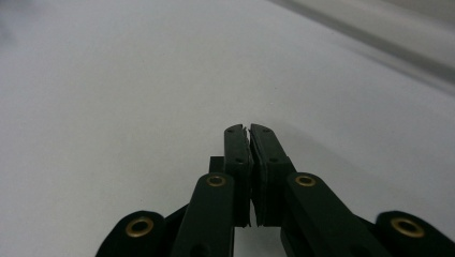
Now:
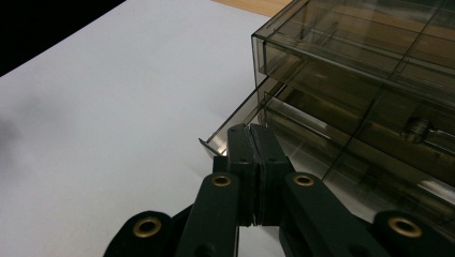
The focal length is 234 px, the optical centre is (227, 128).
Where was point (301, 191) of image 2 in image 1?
on the gripper
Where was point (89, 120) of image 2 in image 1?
out of view
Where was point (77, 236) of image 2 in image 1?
[101, 52]
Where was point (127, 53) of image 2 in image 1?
out of view
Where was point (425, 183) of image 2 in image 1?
out of view
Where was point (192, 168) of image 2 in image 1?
out of view
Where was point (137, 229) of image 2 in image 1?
on the gripper
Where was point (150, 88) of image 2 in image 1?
out of view
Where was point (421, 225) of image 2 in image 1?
on the gripper
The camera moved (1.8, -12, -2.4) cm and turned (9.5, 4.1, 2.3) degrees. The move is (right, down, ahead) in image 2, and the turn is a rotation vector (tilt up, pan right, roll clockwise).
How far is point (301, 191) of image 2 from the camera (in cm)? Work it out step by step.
Same point in image 1: it moves with the camera, so can't triangulate
Depth by eye ≈ 6.6 cm
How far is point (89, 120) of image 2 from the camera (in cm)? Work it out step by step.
Same point in image 1: out of view, so can't triangulate
Depth by eye ≈ 28.3 cm
